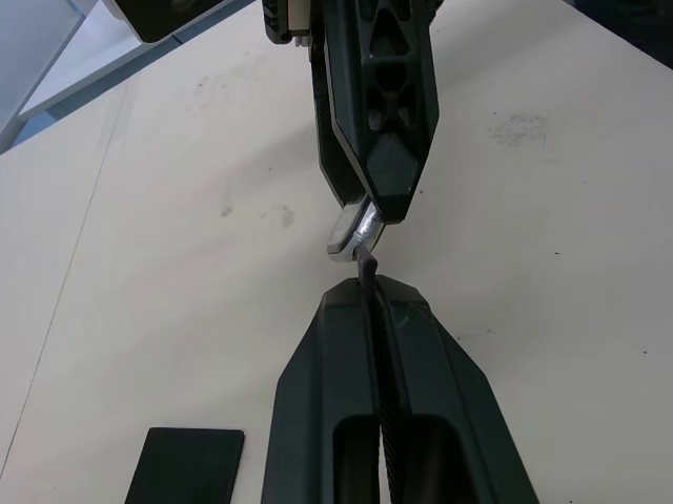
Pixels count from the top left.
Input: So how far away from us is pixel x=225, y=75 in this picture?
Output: approx. 42.9 cm
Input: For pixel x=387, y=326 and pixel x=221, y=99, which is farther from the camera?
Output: pixel x=221, y=99
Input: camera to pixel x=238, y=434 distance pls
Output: approx. 18.2 cm
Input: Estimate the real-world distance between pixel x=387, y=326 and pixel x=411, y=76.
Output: approx. 6.3 cm
